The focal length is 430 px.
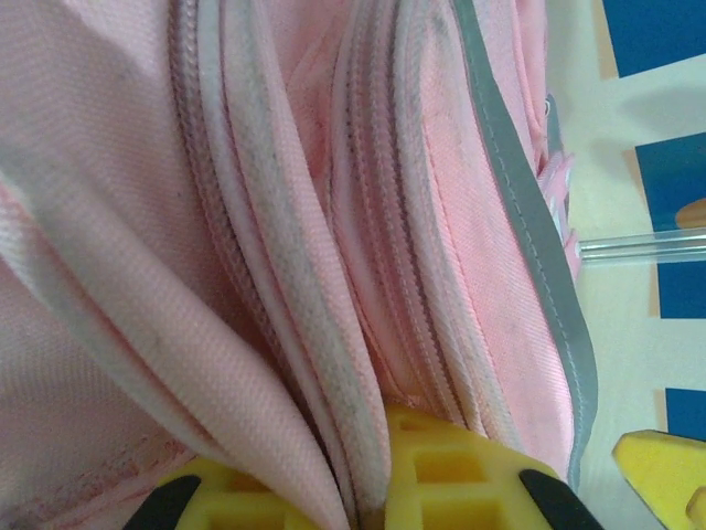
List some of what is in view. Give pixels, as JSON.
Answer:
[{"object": "grey trim strip", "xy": [519, 199]}]

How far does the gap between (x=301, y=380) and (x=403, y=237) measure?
1.04 inches

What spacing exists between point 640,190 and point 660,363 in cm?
28.1

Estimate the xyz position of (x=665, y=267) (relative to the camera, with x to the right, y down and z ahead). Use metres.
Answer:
(0.530, 0.009, 0.729)

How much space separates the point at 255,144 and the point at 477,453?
0.06 meters

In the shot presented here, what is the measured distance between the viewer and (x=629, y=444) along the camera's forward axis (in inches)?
9.74

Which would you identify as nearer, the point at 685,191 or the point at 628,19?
the point at 628,19

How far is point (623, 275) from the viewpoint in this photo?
761mm

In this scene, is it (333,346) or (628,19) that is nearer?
(333,346)

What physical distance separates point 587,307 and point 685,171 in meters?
0.29

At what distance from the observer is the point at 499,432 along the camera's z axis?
0.238 ft

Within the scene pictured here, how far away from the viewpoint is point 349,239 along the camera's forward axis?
6.9 centimetres

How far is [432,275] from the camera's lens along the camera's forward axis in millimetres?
69

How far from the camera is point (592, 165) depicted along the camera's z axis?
1.936ft

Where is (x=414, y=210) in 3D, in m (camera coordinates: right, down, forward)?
(0.009, -0.008, 0.067)

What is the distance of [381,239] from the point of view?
0.07 meters

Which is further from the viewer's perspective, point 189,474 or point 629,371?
point 629,371

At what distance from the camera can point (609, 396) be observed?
0.70 meters
